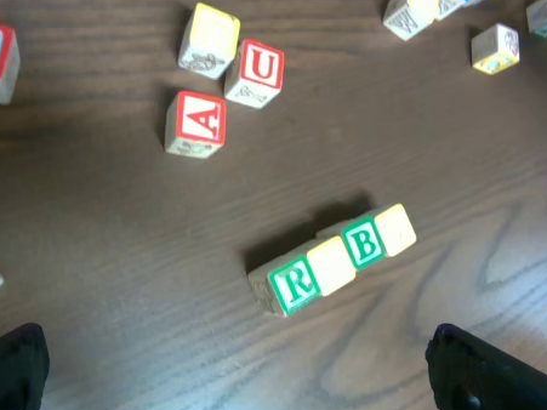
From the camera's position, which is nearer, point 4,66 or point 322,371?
point 4,66

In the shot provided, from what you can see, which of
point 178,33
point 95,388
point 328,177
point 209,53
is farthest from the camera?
point 328,177

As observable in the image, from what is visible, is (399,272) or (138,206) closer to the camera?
(138,206)

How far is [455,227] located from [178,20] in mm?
286

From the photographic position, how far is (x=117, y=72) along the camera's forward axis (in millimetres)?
243

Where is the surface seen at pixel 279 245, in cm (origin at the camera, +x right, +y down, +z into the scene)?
(0.3, 2.8, 27.7)

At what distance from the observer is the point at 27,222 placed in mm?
204

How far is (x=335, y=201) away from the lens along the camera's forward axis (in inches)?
12.05

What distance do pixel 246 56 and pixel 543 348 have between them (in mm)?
380

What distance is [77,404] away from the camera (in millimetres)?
201

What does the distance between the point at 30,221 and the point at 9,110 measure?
0.065 metres

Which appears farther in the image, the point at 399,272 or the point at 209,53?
the point at 399,272

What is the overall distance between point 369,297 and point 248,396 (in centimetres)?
11.7

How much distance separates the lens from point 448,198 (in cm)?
36.6

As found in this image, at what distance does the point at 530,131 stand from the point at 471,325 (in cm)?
22.8

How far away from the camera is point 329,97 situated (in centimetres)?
32.1

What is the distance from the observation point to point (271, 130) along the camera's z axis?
29.0 cm

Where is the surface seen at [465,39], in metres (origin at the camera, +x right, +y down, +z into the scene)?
(0.193, -0.168, 0.419)

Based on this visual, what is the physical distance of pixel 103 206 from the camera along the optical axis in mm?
225

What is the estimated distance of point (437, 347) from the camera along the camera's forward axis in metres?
0.096

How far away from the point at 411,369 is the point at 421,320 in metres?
0.038

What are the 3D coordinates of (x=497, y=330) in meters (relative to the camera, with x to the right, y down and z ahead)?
(0.197, 0.111, 0.367)

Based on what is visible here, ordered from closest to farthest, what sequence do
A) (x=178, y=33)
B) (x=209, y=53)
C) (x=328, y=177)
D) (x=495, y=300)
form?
(x=209, y=53) < (x=178, y=33) < (x=328, y=177) < (x=495, y=300)
